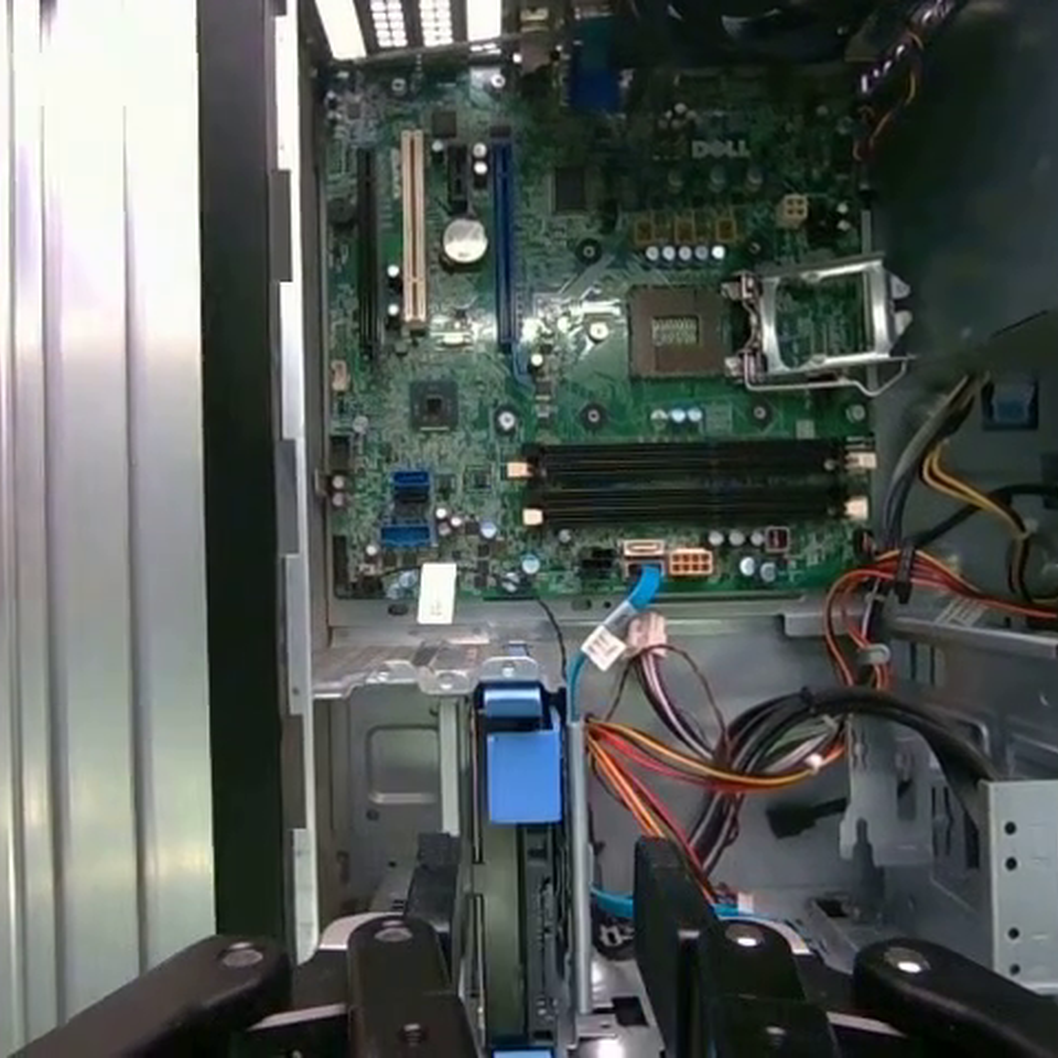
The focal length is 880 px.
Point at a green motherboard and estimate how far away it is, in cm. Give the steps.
Location: (547, 428)
Endpoints: (594, 114), (598, 592)
Span in the image = sqrt((598 - 594)**2 + (592 - 114)**2) = 478 px
Actual span ~ 21.7 cm
Depth = focal length * actual span / span in the image = 880 * 21.7 / 478 = 39.9 cm
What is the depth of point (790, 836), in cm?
40.2
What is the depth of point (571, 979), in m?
0.26
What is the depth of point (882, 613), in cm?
37.5
